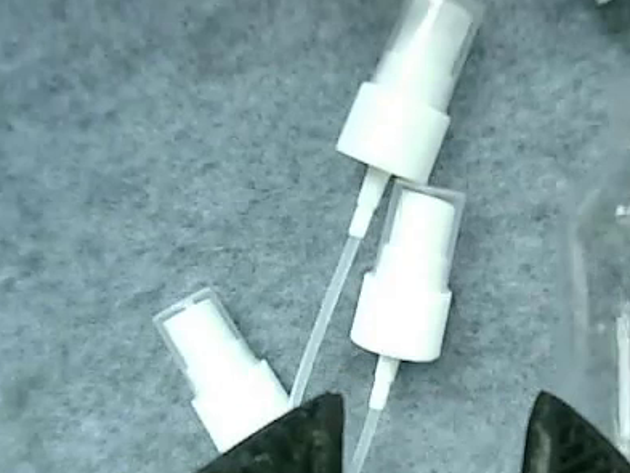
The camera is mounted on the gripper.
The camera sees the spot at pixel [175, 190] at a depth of 20 centimetres.
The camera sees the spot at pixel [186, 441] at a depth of 21 centimetres.
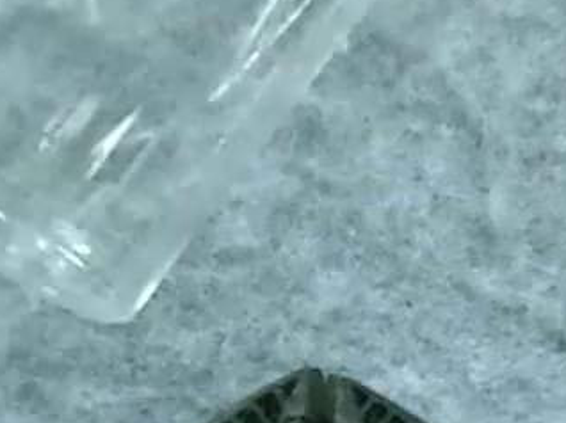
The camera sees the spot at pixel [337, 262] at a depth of 14 centimetres.
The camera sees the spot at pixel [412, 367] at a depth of 13 centimetres.
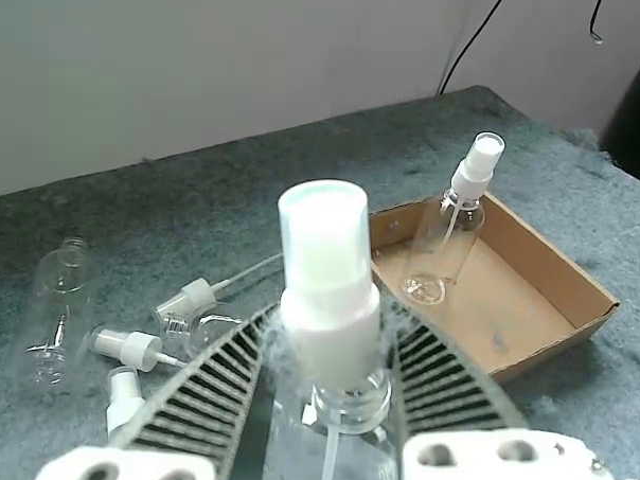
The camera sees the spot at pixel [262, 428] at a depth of 10 centimetres.
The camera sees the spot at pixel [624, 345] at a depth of 37 centimetres.
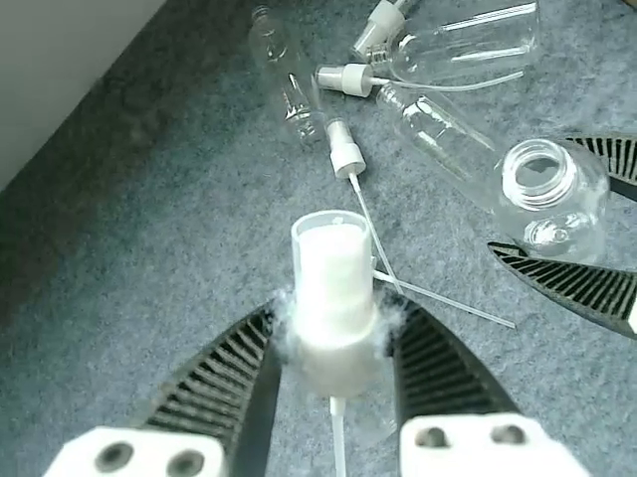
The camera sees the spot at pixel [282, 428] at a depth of 33 centimetres.
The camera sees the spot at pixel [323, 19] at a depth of 36 centimetres.
